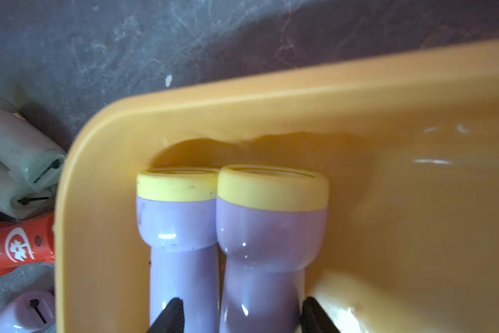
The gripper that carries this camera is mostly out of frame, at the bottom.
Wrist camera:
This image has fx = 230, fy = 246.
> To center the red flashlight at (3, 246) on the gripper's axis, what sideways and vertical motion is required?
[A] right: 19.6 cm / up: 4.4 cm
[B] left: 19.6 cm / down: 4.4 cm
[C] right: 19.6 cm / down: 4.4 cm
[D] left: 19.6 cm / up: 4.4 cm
[B]
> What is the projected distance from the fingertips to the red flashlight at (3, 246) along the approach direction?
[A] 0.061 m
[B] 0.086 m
[B]
